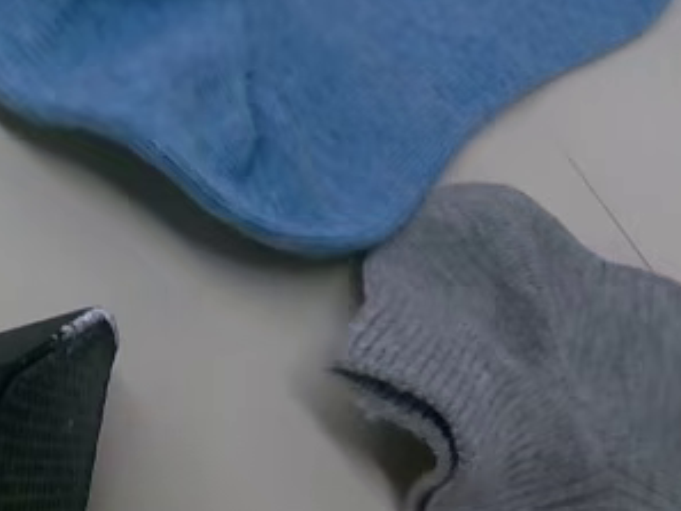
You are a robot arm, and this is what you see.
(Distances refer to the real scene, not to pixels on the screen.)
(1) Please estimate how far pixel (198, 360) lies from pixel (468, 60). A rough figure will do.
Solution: 9 cm.
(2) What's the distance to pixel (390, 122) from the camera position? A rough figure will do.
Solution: 16 cm.
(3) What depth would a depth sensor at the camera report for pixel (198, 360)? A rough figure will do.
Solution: 12 cm.
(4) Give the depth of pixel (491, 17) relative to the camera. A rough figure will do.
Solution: 19 cm.
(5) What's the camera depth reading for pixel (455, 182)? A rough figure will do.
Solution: 17 cm.
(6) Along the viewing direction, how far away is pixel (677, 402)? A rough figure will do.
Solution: 16 cm.
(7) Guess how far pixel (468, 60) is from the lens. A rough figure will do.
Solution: 18 cm.
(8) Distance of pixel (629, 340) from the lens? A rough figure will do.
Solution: 16 cm.
